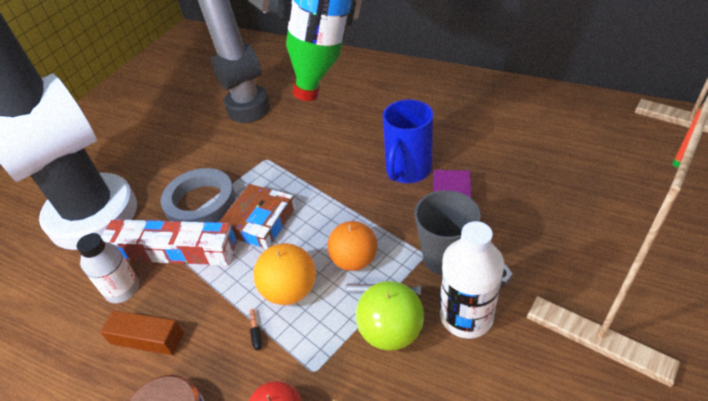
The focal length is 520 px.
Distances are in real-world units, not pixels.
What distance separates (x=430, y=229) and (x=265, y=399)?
30.1 cm

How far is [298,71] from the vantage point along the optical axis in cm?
58.2

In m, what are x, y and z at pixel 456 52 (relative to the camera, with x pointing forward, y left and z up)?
(1.007, -0.196, 0.285)

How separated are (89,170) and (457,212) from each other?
518mm

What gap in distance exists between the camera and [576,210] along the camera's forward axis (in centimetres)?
74.3

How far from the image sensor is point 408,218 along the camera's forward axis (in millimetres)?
761

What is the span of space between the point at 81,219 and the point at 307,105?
0.426 metres

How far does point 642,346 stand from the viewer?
0.585 meters

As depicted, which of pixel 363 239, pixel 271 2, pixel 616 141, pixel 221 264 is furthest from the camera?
pixel 616 141

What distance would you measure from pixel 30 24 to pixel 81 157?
0.375m

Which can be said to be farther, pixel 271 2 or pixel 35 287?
pixel 35 287

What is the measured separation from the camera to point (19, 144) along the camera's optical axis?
0.643 meters

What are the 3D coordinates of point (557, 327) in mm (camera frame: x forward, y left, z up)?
(611, -237, -147)

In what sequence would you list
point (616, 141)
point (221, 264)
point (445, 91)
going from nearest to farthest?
point (221, 264) < point (616, 141) < point (445, 91)

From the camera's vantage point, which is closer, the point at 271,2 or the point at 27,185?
the point at 271,2

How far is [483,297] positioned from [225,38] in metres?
0.585

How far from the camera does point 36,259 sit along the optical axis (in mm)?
770

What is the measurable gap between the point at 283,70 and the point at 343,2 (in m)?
0.556

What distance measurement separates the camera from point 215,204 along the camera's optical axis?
0.781 metres

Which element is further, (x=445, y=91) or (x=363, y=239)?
(x=445, y=91)

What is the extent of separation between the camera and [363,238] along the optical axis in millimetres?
669

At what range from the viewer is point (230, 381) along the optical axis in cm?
61.2

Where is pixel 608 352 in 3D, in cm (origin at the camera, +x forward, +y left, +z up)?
(58.5, -28.4, -17.0)
